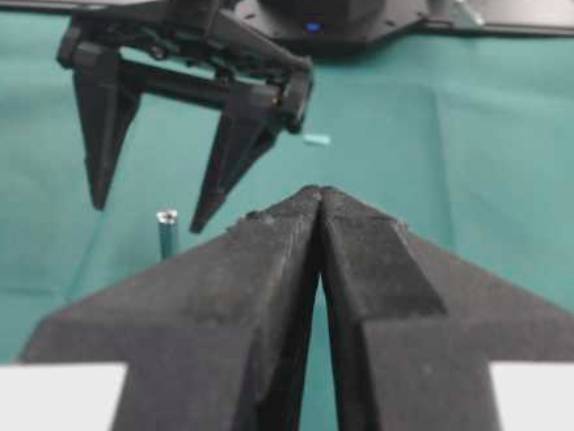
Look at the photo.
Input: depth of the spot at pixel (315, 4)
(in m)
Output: The camera is 0.725 m from the spot at pixel (315, 4).
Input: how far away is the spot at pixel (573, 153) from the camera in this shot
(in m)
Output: It's roughly 0.609 m from the lens.
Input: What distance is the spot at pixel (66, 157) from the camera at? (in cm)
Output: The depth is 58.1 cm.
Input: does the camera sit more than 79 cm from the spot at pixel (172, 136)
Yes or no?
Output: No
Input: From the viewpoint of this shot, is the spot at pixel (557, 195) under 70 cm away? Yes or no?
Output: Yes
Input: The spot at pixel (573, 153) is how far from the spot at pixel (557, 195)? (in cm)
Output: Best guess: 5.6 cm.
